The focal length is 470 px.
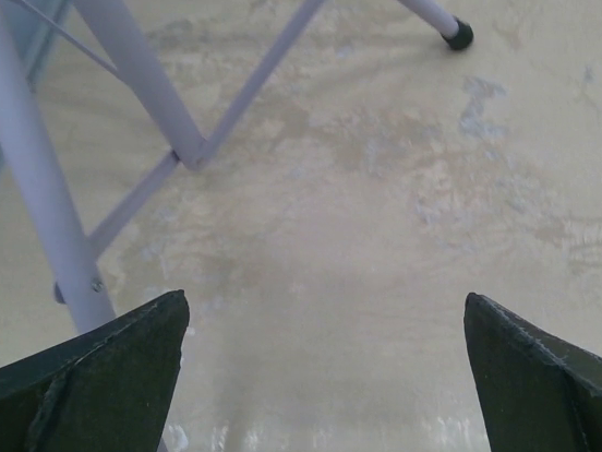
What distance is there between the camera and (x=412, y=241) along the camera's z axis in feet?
0.96

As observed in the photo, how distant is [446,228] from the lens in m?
0.29

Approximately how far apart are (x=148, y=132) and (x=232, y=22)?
126 mm

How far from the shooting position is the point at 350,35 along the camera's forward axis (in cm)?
38.1

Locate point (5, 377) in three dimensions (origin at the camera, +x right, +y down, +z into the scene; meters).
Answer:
(-0.052, 0.027, 0.089)

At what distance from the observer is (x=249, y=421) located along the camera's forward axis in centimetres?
25.8

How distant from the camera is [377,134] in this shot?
33.2 centimetres

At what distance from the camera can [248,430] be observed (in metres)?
0.26

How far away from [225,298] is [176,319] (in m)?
0.15

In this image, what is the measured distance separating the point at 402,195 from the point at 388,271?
0.179 feet

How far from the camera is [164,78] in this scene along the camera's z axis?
0.822 feet

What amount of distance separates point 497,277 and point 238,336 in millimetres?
159

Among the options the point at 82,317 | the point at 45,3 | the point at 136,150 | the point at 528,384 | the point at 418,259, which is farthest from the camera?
the point at 45,3

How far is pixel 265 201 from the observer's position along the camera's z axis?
320 mm

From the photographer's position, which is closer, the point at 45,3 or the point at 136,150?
the point at 136,150

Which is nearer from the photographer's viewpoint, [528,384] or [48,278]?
[528,384]

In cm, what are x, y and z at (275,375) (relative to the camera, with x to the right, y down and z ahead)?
(-1.4, 8.4, 26.7)
